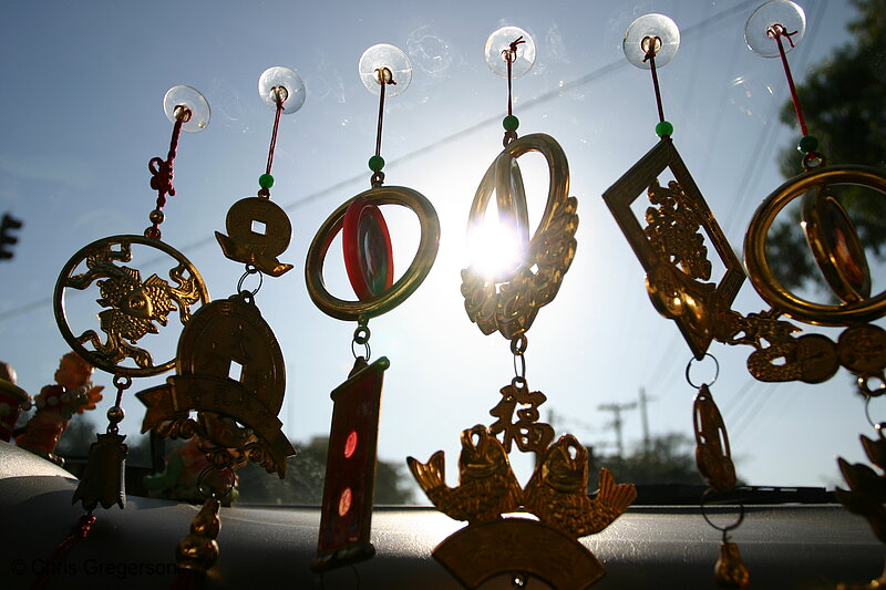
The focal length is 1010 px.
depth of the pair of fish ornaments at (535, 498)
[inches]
16.4 inches

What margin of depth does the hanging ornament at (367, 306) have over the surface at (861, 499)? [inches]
4.1 inches

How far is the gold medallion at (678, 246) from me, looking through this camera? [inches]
18.3 inches

